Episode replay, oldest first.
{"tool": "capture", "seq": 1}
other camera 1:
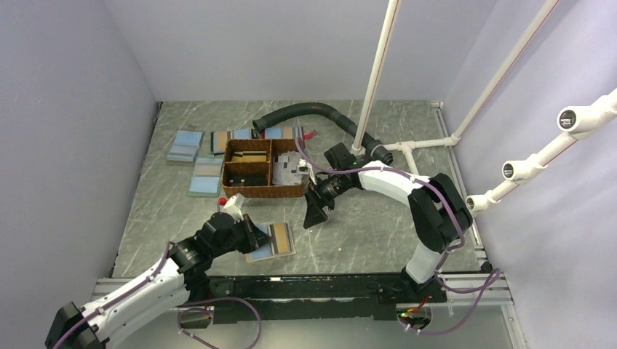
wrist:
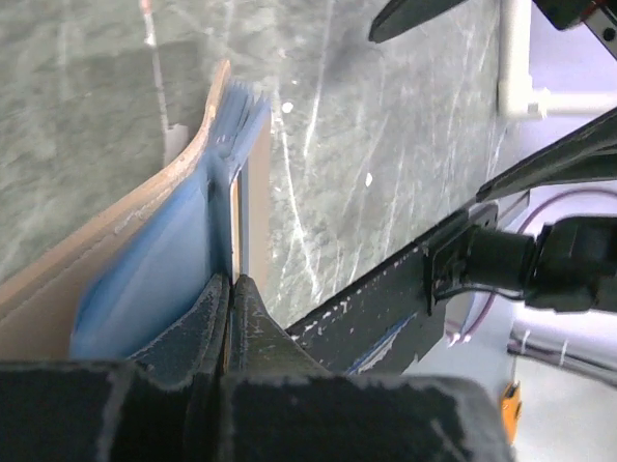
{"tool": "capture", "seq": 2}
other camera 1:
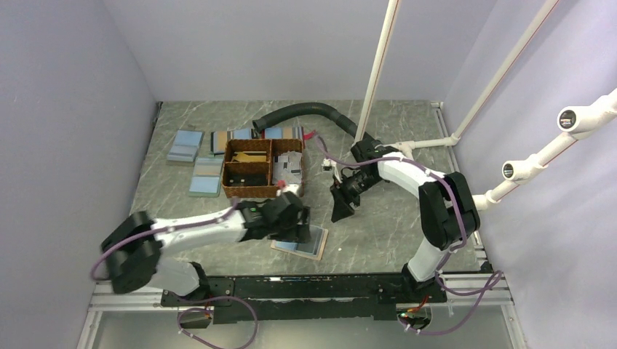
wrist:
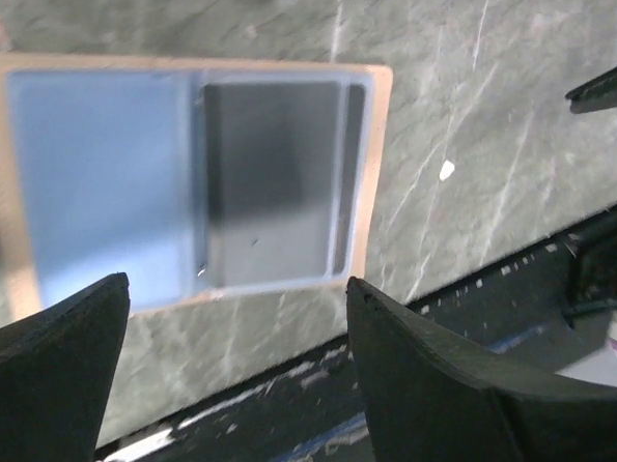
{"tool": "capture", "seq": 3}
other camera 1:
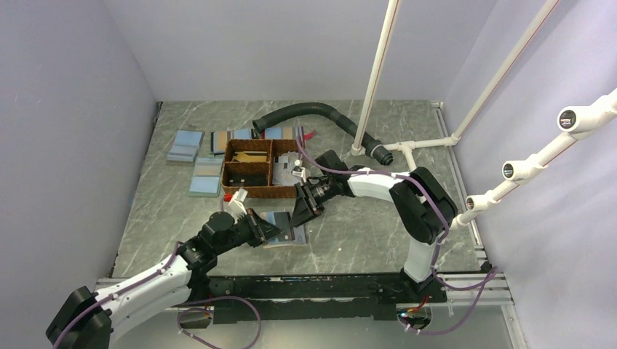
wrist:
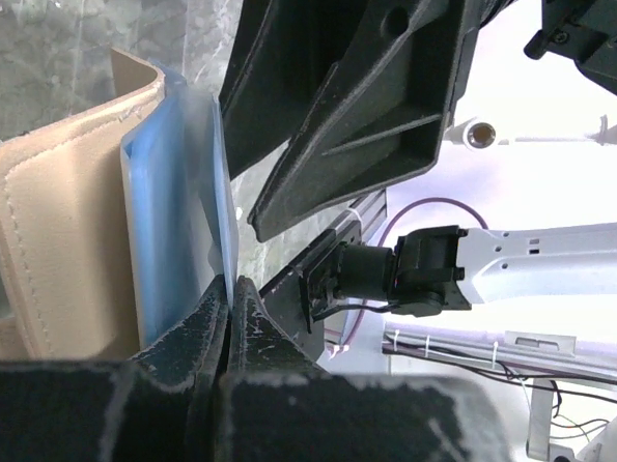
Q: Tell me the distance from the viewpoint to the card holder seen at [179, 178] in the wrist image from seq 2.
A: I'd say 0.177 meters.
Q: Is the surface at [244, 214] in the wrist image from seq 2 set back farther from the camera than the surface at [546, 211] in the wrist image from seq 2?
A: no
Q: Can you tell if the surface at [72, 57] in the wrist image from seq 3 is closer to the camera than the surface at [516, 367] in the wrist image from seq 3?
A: yes
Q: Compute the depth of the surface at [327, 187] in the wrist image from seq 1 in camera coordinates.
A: It's about 0.298 meters away.
